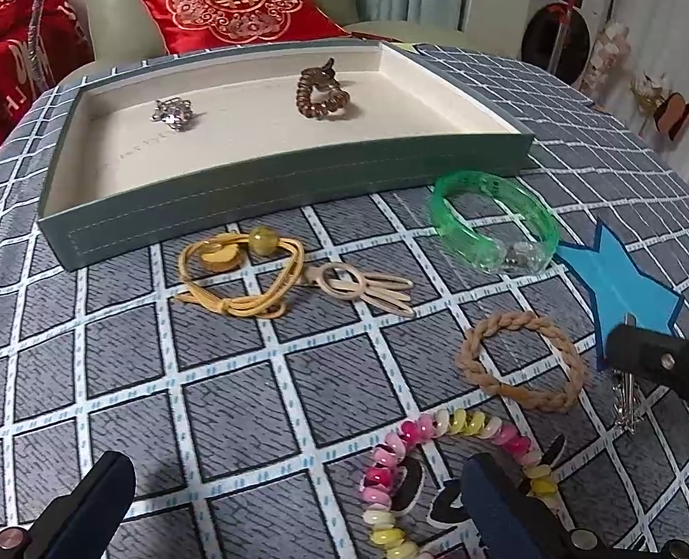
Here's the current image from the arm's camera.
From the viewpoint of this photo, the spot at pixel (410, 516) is 11 cm away.
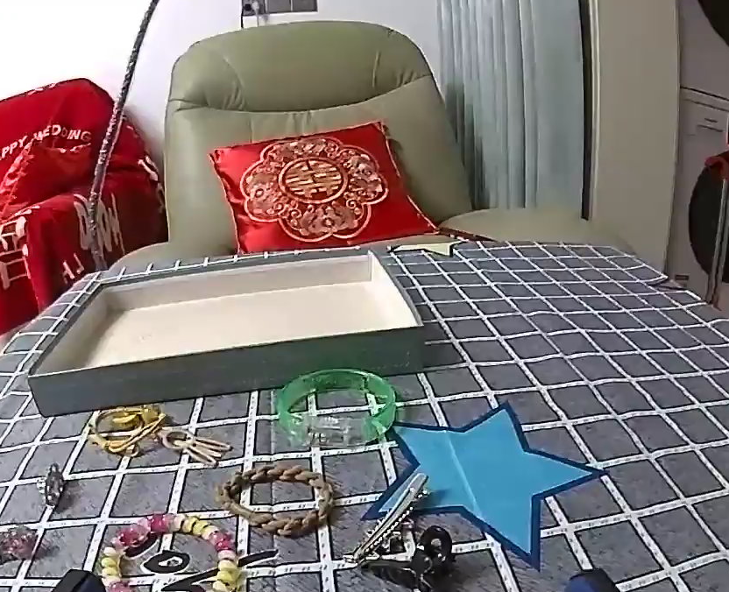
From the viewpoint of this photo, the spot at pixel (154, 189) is 160 cm away.
